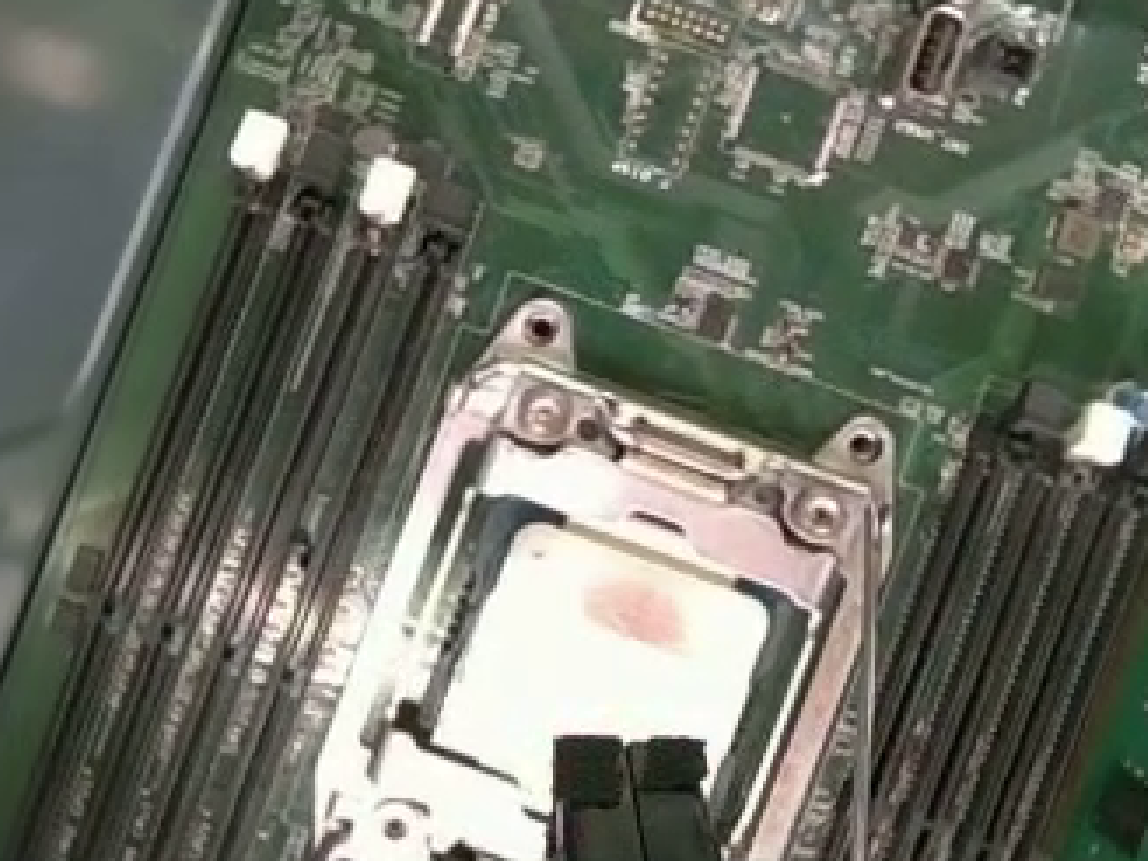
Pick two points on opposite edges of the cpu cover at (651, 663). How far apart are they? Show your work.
Real span ≈ 7.7 cm
Edges: (389, 569), (837, 731)
Apparent span = sqrt((837 - 389)^2 + (731 - 569)^2) = 476 px
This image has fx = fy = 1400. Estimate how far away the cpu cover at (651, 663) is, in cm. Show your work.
Distance = focal length * real span / apparent span = 1400 * 7.7 / 476 = 22.6 cm
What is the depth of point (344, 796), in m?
0.222
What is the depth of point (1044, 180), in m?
0.227
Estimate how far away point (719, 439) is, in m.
0.220
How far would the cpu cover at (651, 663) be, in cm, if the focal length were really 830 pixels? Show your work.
Distance = focal length * real span / apparent span = 830 * 7.7 / 476 = 13.4 cm
